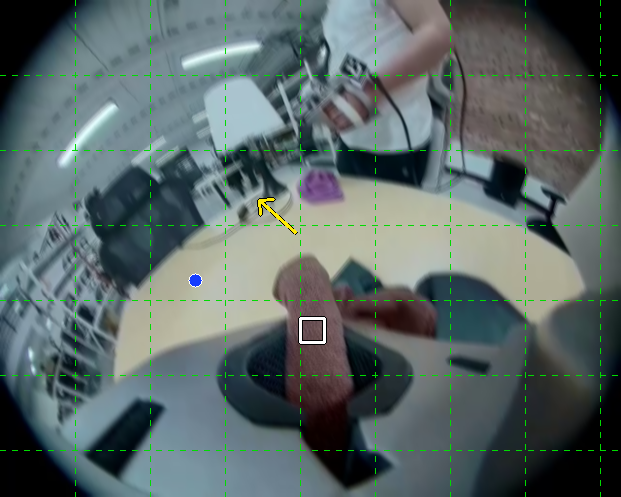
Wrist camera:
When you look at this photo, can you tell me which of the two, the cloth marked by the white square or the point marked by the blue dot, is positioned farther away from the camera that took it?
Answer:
the point marked by the blue dot
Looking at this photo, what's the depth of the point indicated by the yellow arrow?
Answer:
49.8 cm
